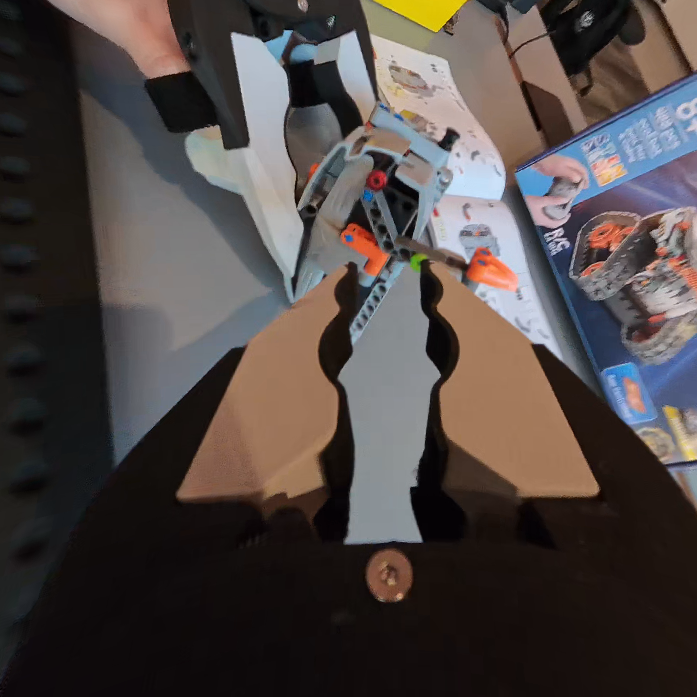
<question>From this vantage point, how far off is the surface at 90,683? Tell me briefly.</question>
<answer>The depth is 50 mm.</answer>
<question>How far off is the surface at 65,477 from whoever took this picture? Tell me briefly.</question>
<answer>I'd say 170 mm.</answer>
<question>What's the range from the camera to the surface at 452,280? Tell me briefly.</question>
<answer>I'd estimate 116 mm.</answer>
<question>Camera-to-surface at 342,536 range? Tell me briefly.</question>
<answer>Close to 232 mm.</answer>
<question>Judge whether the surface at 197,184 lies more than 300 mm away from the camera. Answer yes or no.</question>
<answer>No.</answer>
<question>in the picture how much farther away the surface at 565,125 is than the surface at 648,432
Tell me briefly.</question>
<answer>192 mm, approximately.</answer>
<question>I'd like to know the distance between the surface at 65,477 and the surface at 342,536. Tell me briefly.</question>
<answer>Somewhere around 132 mm.</answer>
